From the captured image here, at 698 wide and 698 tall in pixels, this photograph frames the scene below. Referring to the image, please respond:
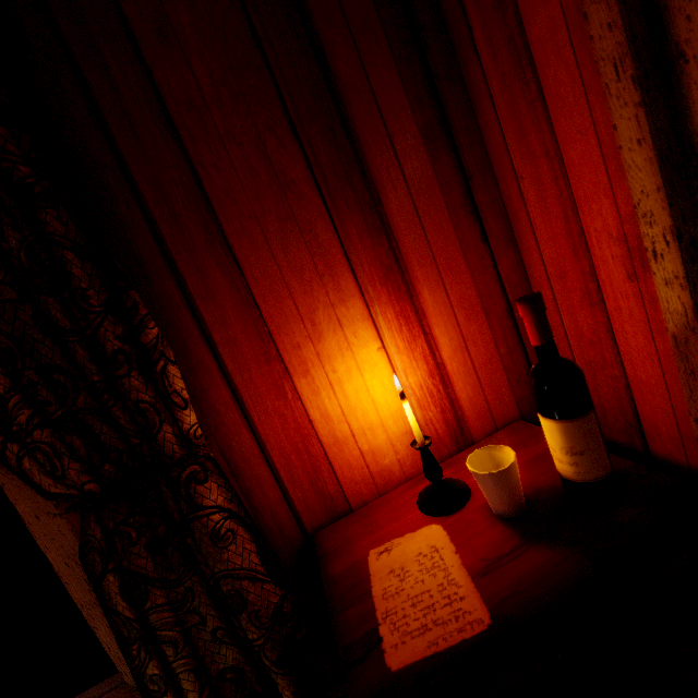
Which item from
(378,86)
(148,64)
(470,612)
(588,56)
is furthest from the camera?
(378,86)

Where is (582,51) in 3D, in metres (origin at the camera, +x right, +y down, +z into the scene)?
(0.51, -0.65, 0.76)

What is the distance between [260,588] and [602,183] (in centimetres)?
130

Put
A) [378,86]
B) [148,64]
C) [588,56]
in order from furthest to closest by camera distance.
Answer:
[378,86] → [148,64] → [588,56]

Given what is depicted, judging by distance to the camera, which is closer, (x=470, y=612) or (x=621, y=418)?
(x=470, y=612)

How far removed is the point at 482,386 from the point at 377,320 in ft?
1.42

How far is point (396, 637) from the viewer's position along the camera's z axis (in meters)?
0.66

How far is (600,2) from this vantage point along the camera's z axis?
0.60 m

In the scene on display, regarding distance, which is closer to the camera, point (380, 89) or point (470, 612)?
point (470, 612)

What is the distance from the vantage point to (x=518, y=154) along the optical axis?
102 cm

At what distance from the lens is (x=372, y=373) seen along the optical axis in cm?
108

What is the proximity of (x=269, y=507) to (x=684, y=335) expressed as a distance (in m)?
1.09

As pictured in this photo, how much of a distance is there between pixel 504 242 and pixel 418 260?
314 mm

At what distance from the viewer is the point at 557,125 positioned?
879 millimetres

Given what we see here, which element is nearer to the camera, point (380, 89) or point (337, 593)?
point (337, 593)

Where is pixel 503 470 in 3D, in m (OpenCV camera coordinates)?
(0.34, 0.27, 0.78)

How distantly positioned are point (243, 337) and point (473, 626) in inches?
32.4

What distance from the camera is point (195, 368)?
0.96 m

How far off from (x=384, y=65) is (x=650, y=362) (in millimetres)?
1112

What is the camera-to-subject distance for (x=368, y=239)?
3.44 ft

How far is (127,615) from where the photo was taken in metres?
0.82

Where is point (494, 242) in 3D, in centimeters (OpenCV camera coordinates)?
(48, -35, 115)

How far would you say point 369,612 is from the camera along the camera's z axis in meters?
0.73
